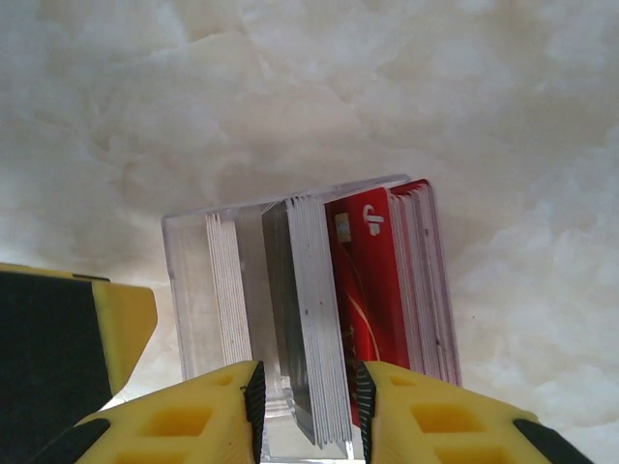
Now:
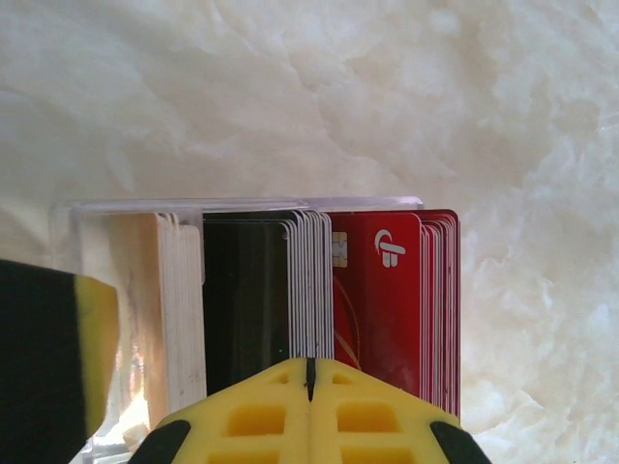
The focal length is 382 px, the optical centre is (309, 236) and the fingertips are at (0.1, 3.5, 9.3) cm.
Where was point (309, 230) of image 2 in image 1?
[304, 211]
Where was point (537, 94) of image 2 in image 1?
[611, 38]
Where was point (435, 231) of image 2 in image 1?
[407, 199]
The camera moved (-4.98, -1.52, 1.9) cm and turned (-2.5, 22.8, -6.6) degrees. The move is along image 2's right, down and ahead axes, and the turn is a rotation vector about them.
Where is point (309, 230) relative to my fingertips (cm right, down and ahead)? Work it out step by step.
Same point in image 1: (304, 211)
Lens distortion: small
With the camera's turn undone = (304, 211) rotated by (2.5, -22.8, 6.6) degrees = (147, 181)
Shift in x = 147 - 309 = -162 px
Pixels from centre = 147 - 309 = -162 px
Depth = (focal length * move right - pixels from centre * move ahead) / shift = (382 * (-4.98) - (-162) * 1.9) / (-162) = (-1902.36 - (-307.8)) / (-162) = -1594.56 / (-162) = 9.8 cm
Right of the camera = (x - centre x) * depth / focal length = (309 - 309) * 9.8 / 382 = 0.0 cm
Down from the camera = (y - centre y) * depth / focal length = (230 - 236) * 9.8 / 382 = -0.2 cm
From the fingertips = (right, down, depth) - fingertips = (0.0, -0.2, 9.8) - (0.1, 3.5, 9.3) = (-0.1, -3.7, 0.5) cm
Would the fingertips close on that exact spot? no
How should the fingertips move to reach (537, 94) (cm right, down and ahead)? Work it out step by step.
Same point in image 1: (611, 38)
Lens distortion: small
With the camera's turn undone = (611, 38) rotated by (2.5, -22.8, 6.6) degrees = (435, 80)
Shift in x = 435 - 537 = -102 px
Pixels from centre = 435 - 309 = 126 px
Depth = (focal length * move right - pixels from centre * move ahead) / shift = (382 * (-4.98) - 126 * 1.9) / (-102) = (-1902.36 - 239.4) / (-102) = -2141.76 / (-102) = 21.0 cm
Right of the camera ~ 12.7 cm
Down from the camera ~ -7.9 cm
From the fingertips = (right, down, depth) - fingertips = (12.7, -7.9, 21.0) - (0.1, 3.5, 9.3) = (12.6, -11.4, 11.7) cm
Would the fingertips close on that exact spot? no
